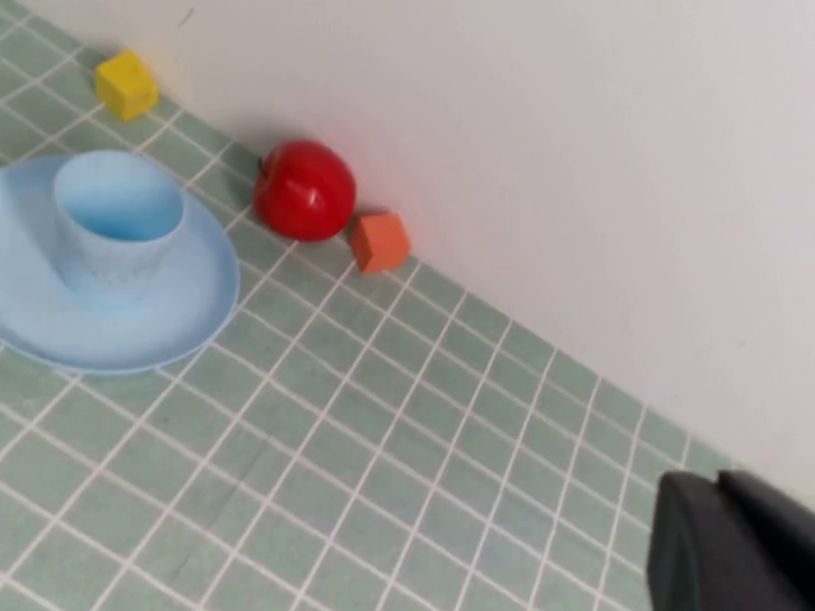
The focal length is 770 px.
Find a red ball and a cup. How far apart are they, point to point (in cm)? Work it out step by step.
Red ball: at (307, 187), depth ≈ 60.0 cm
Cup: at (120, 209), depth ≈ 52.8 cm
Difference across the image ≈ 12.2 cm
Depth difference = 60.0 - 52.8 = 7.2 cm
Total distance = √(difference across the image² + depth difference²) = √(12.2² + 7.2²) = 14.2 cm
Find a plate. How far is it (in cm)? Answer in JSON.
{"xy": [71, 334], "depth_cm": 51.5}
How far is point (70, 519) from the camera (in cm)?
45.0
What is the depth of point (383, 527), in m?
0.537
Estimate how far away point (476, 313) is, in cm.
70.3
